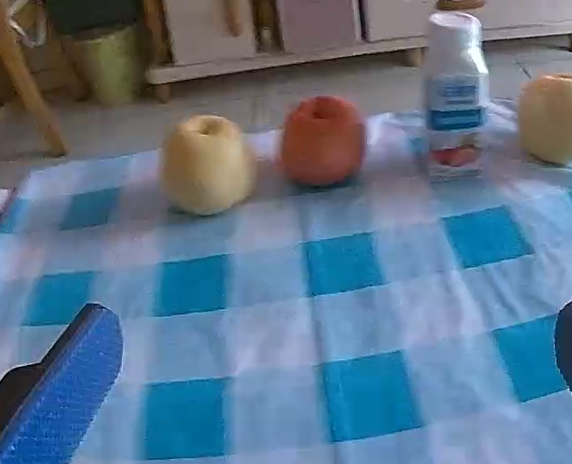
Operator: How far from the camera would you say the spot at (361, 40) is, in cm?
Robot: about 138.8 cm
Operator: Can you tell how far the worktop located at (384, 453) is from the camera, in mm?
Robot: about 274 mm
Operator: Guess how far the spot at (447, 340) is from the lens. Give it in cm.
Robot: about 32.0 cm
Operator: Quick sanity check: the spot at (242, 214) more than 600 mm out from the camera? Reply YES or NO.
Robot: NO
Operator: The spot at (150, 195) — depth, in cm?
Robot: about 48.1 cm
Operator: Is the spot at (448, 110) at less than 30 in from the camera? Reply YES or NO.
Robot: YES
